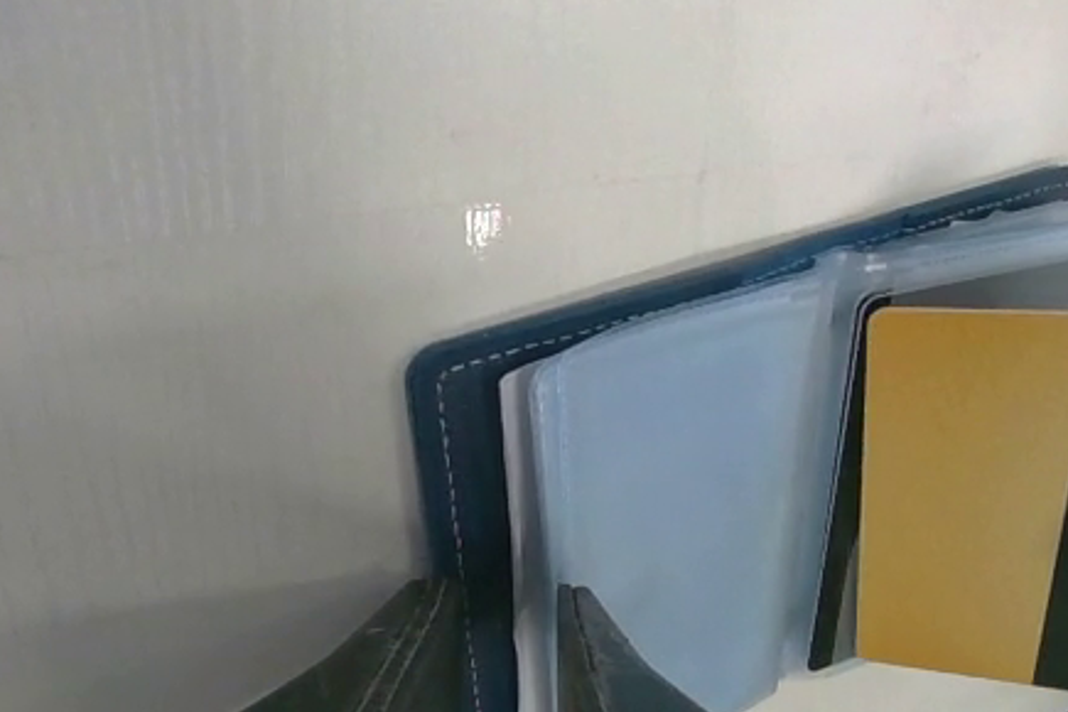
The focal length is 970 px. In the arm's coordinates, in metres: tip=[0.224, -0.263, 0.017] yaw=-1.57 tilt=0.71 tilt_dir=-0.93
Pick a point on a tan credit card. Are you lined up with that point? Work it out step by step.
Tan credit card: at (1027, 433)
Where the gripper would land if lowered vertically: (483, 576)
Gap right in the image ≈ 0.094 m
Gap up in the image ≈ 0.013 m
Image right, in the arm's axes = (cos(yaw), sin(yaw)) = (cos(-1.57), sin(-1.57)) = (0.001, -1.000)
Image up, in the arm's axes = (-sin(yaw), cos(yaw)) = (1.000, 0.001)
Move = gap right × image right + gap up × image up = 0.094 × (0.001, -1.000) + 0.013 × (1.000, 0.001) = (0.013, -0.094) m
Target = tip + move = (0.224, -0.263) + (0.013, -0.094) = (0.237, -0.357) m
Distance to move = √(0.013² + (-0.094)²) = 0.095 m
Lined up (within 0.02 m)? 0.095 ≥ 0.02, so no
